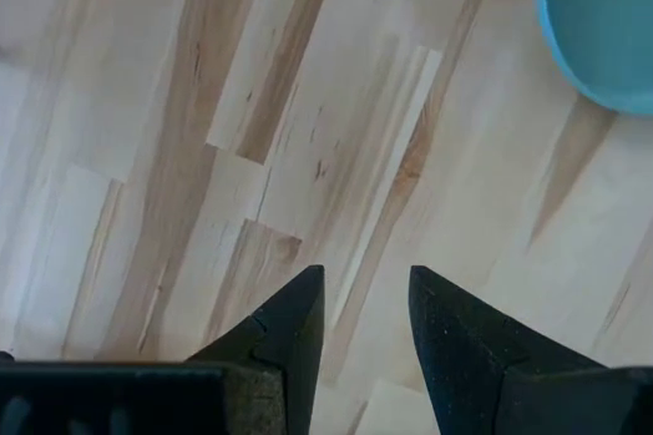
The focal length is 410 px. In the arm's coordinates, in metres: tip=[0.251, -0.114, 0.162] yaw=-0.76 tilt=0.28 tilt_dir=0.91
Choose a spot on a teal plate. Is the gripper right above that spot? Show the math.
Teal plate: at (638, 38)
Where the gripper would land: (359, 225)
Error right in the picture: about 0.182 m
Error up in the picture: about 0.123 m
Picture right, in the arm's axes = (cos(yaw), sin(yaw)) = (cos(-0.76), sin(-0.76)) = (0.725, -0.689)
Picture up, in the arm's axes = (-sin(yaw), cos(yaw)) = (0.689, 0.725)
Move = error right * picture right + error up * picture up = 0.182 * (0.725, -0.689) + 0.123 * (0.689, 0.725) = (0.217, -0.036) m
Goal = tip + move = (0.251, -0.114) + (0.217, -0.036) = (0.468, -0.150) m
Distance to move = sqrt(0.217^2 + (-0.036)^2) = 0.220 m
Lined up (within 0.02 m)? 0.220 >= 0.02, so no
